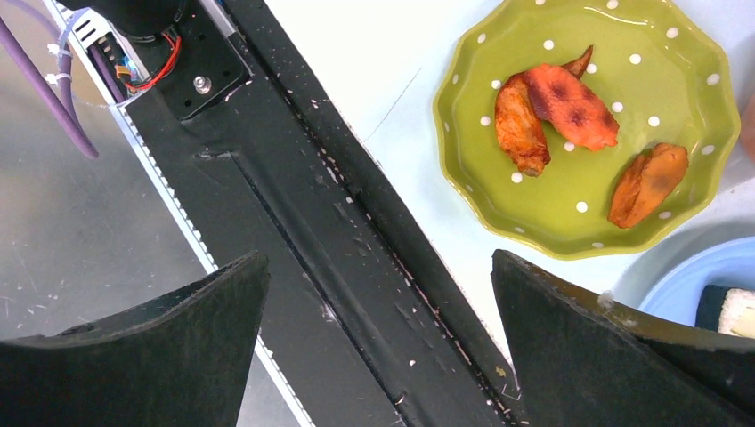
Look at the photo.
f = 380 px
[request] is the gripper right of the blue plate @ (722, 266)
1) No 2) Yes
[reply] 1
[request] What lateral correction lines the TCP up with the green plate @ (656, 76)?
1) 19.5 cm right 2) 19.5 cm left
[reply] 1
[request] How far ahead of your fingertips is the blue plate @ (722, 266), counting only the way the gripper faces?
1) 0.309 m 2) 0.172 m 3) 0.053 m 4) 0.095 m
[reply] 3
